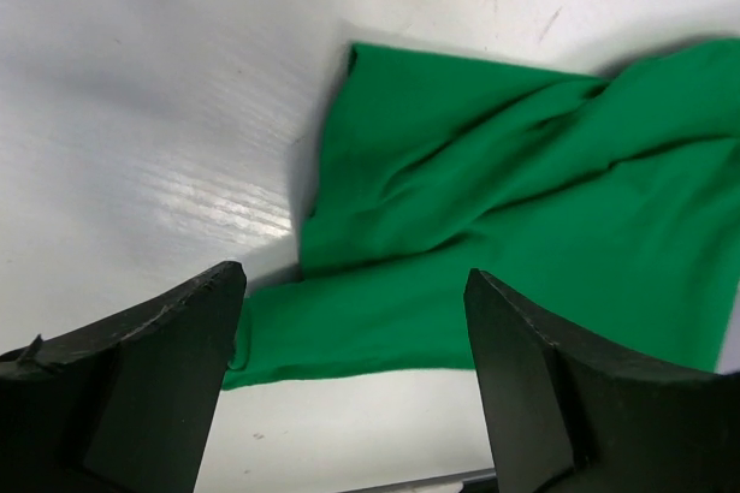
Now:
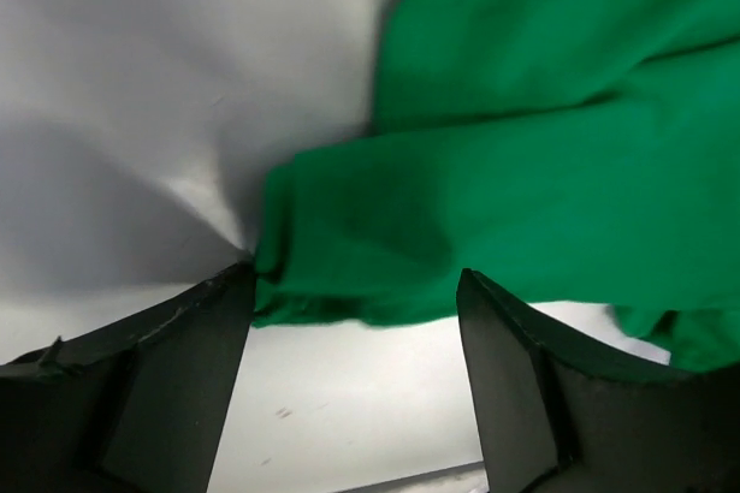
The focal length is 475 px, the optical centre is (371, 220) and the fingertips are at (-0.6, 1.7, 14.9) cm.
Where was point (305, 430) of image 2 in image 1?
[274, 449]
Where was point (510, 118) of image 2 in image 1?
[387, 262]
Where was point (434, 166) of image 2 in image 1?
[341, 287]
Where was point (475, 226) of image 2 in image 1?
[372, 321]
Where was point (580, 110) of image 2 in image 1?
[435, 251]
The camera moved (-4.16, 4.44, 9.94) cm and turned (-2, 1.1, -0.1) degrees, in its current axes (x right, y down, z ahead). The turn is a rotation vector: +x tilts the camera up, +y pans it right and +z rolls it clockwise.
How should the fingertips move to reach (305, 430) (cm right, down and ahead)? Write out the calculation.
Match in image 1: (274, 449)
Lens distortion: small
Corrected for the turn = (274, 449) rotated by (2, -1.1, 0.1) degrees = (266, 430)
Parallax in x = 266 - 305 = -39 px
Pixels from centre = 266 - 371 = -105 px
Depth = (focal length × move right - pixels from centre × move ahead) / parallax = (475 × (-4.16) - (-105) × 9.94) / (-39) = (-1976 - (-1043.7)) / (-39) = -932.3 / (-39) = 23.9 cm
Right of the camera ≈ -3.4 cm
Down from the camera ≈ 10.7 cm
From the fingertips = (right, down, depth) - fingertips = (-3.4, 10.7, 23.9) - (-0.6, 1.7, 14.9) = (-2.8, 9.0, 9.0) cm
Is that point where the fingertips would close? no
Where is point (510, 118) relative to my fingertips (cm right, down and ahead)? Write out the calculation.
Match in image 1: (387, 262)
Lens distortion: small
Corrected for the turn = (387, 262) rotated by (2, -1.1, 0.1) degrees = (378, 245)
Parallax in x = 378 - 510 = -132 px
Pixels from centre = 378 - 371 = 7 px
Depth = (focal length × move right - pixels from centre × move ahead) / parallax = (475 × (-4.16) - 7 × 9.94) / (-132) = (-1976 - 69.58) / (-132) = -2045.58 / (-132) = 15.5 cm
Right of the camera = (x - centre x) × depth / focal length = (510 - 371) × 15.5 / 475 = 4.5 cm
Down from the camera = (y - centre y) × depth / focal length = (118 - 220) × 15.5 / 475 = -3.3 cm
From the fingertips = (right, down, depth) - fingertips = (4.5, -3.3, 15.5) - (-0.6, 1.7, 14.9) = (5.1, -5.0, 0.6) cm
Is that point where the fingertips would close? no
